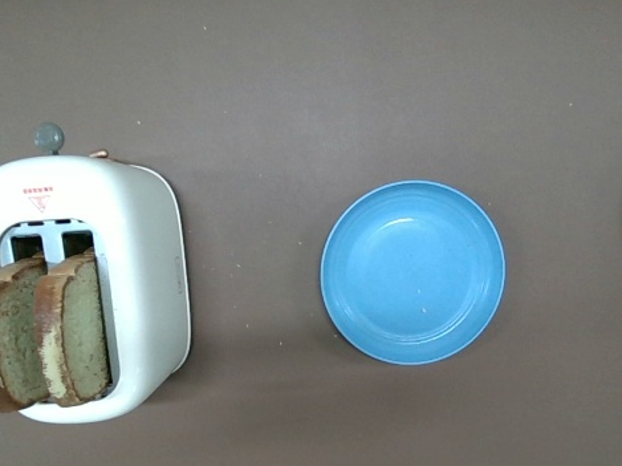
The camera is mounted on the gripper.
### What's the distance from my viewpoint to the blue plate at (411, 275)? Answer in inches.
22.2 inches

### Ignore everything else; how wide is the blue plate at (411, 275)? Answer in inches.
7.7 inches

